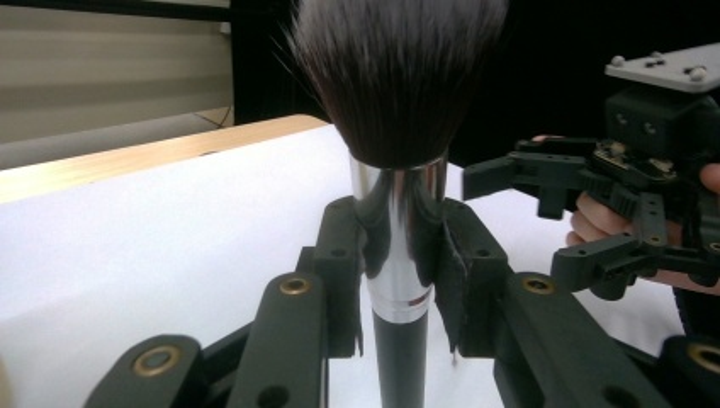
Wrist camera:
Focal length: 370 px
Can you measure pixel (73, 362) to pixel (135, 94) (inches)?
59.0 in.
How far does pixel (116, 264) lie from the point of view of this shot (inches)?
10.5 in.
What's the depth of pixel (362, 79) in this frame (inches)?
2.6 in.
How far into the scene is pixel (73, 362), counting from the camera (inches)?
7.9 in.
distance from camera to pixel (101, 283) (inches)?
9.8 in.
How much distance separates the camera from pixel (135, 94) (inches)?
55.7 in.
